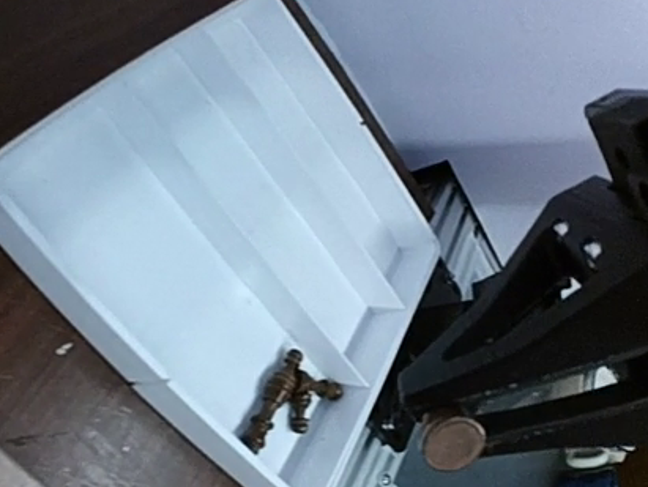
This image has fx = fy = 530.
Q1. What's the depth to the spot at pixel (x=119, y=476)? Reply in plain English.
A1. Around 25.2 centimetres.

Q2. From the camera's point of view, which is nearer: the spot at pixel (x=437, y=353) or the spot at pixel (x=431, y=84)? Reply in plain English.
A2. It looks like the spot at pixel (x=437, y=353) is nearer.

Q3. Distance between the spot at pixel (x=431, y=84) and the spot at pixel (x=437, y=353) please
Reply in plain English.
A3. Approximately 45.2 centimetres.

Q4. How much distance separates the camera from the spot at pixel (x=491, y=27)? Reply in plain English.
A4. Around 47.4 centimetres.

